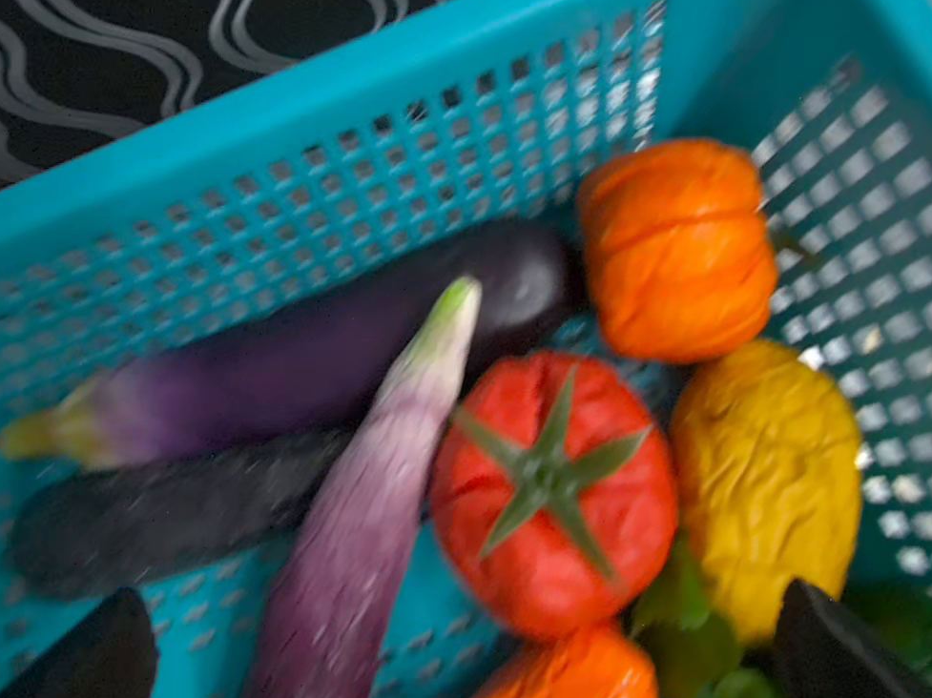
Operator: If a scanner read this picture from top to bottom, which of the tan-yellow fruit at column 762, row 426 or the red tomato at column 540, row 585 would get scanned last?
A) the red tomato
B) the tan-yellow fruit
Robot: A)
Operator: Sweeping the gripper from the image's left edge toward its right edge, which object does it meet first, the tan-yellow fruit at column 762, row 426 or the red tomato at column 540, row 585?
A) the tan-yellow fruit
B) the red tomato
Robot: B)
